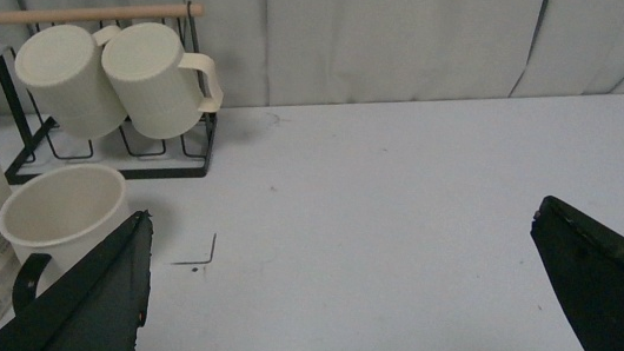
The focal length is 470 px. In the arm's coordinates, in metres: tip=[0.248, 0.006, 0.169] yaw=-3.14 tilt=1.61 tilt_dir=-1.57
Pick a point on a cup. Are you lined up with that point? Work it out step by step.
Cup: pixel (62, 214)
Spot straight below the gripper: below the image
Offset right in the image ~ -0.210 m
Offset up in the image ~ 0.238 m
Image right, in the arm's axes = (cos(yaw), sin(yaw)) = (cos(-3.14), sin(-3.14)) = (-1.000, -0.002)
Image up, in the arm's axes = (-sin(yaw), cos(yaw)) = (0.002, -1.000)
Move = offset right * image right + offset up * image up = -0.210 * (-1.000, -0.002) + 0.238 * (0.002, -1.000) = (0.210, -0.238) m
Goal = tip + move = (0.248, 0.006) + (0.210, -0.238) = (0.458, -0.232) m
Length of the move = sqrt(0.210**2 + (-0.238)**2) = 0.317 m
Lined up (within 0.02 m)? 0.317 >= 0.02, so no
